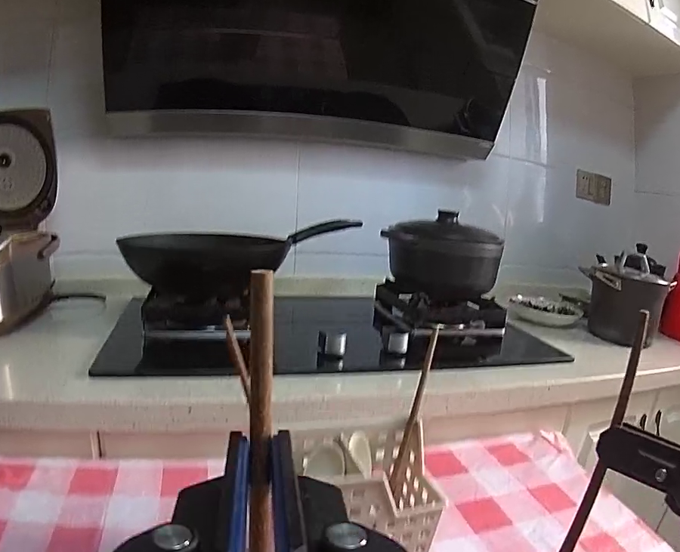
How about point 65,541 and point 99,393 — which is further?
point 99,393

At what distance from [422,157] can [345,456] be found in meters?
0.96

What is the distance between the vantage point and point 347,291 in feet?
3.76

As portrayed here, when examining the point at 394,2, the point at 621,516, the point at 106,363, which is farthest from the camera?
the point at 394,2

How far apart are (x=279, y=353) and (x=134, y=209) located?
1.832 feet

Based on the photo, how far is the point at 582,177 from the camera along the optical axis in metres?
1.34

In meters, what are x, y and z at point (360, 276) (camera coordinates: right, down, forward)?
(0.051, 0.001, 1.184)

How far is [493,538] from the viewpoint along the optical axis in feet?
1.41

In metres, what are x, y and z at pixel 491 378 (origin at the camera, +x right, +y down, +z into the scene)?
(0.227, 0.144, 0.654)

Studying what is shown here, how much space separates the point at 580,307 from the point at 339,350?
800 millimetres

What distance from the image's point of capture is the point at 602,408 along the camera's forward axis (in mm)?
744

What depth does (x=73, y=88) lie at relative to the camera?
0.90 metres

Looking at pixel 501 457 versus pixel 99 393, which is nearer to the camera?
pixel 99 393

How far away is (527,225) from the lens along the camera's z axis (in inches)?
51.56

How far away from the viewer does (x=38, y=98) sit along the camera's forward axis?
874 millimetres

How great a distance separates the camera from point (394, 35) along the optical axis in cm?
87.8

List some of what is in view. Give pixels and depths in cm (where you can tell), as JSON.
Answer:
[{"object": "red-and-white checked cloth", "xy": [66, 516], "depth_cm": 38.1}, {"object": "range hood", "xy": [316, 2], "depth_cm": 80.2}, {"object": "lidded pot", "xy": [444, 259], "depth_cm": 81.6}, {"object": "brown chopstick", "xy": [259, 350]}, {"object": "wok", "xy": [202, 255], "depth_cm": 66.4}, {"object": "black hob", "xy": [338, 350], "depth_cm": 66.5}]

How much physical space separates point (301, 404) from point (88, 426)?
0.850 ft
